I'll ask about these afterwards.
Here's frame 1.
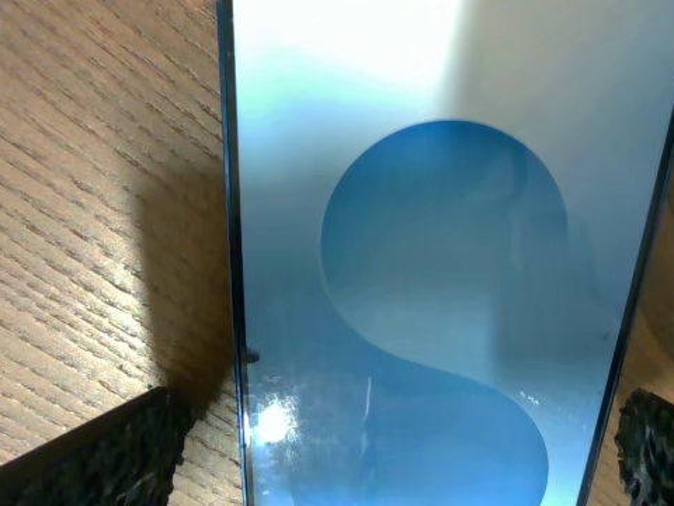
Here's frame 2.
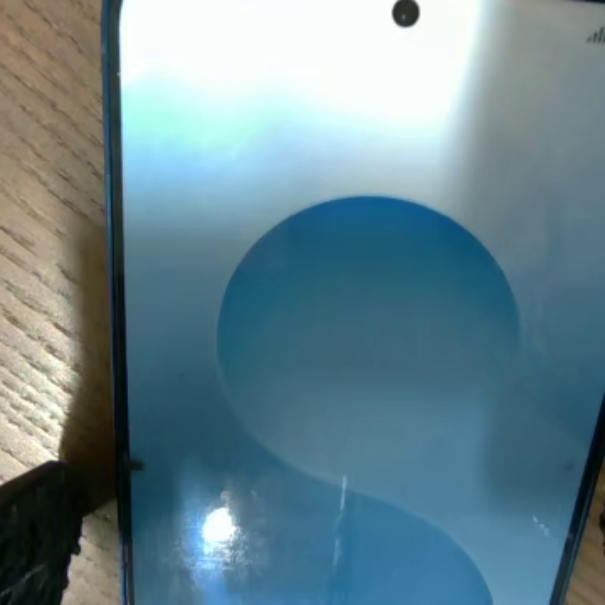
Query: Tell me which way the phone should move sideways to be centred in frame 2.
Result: left
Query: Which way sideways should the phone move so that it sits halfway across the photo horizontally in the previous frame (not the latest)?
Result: left
